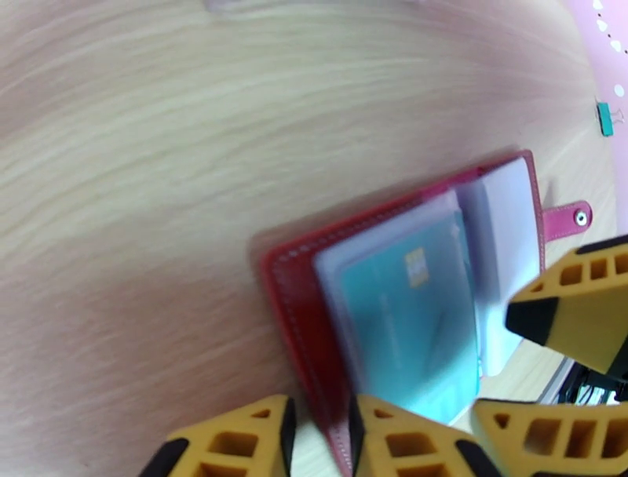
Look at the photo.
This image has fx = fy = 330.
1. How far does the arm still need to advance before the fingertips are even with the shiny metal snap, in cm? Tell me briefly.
8.5 centimetres in the pointing direction.
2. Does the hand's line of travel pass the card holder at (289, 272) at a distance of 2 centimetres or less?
No
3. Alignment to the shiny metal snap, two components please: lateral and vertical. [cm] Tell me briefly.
Translate 16.4 centimetres to the right and 2.9 centimetres up.
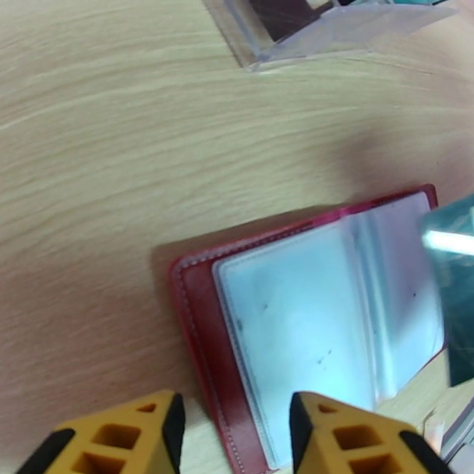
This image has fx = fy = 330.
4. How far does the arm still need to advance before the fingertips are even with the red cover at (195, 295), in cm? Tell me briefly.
2.8 centimetres in the pointing direction.
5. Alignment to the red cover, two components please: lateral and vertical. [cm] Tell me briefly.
Translate 1.4 centimetres to the left and 2.1 centimetres up.
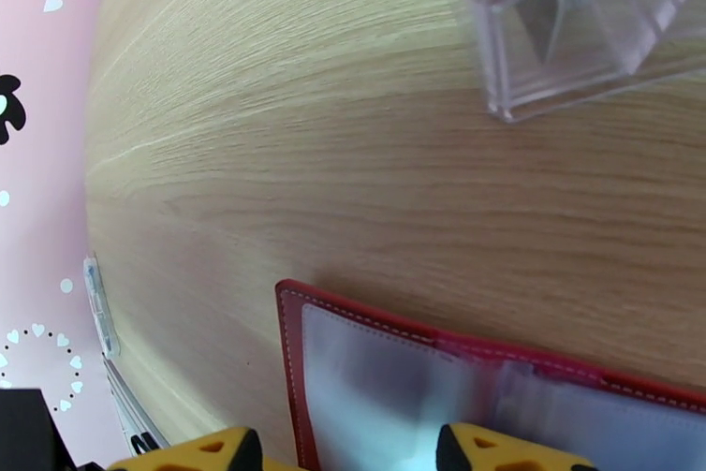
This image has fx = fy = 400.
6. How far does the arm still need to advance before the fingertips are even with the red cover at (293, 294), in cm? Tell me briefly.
4.9 centimetres in the pointing direction.
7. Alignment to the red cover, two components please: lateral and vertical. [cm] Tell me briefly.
Translate 1.9 centimetres to the left and 1.3 centimetres up.
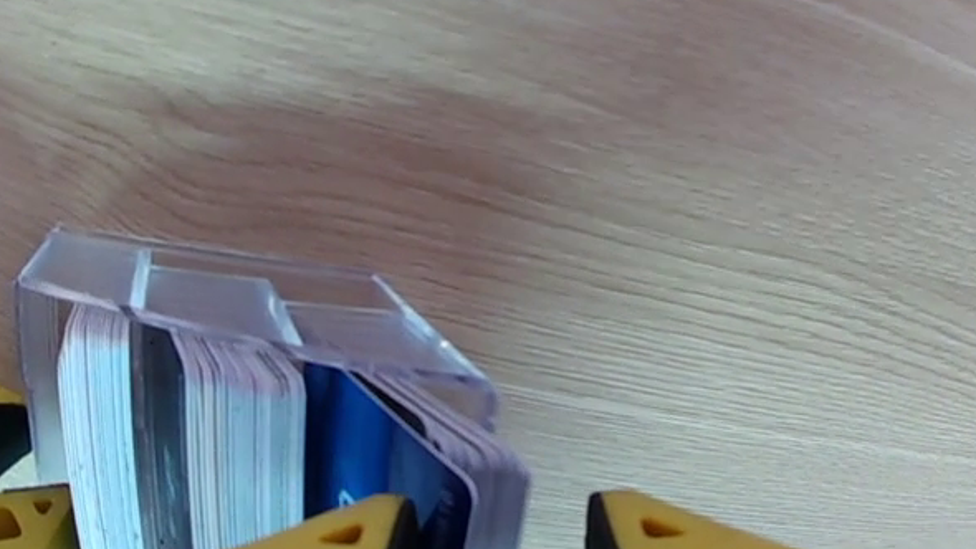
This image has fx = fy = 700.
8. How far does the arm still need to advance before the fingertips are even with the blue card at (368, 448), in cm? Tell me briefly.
1.7 centimetres in the pointing direction.
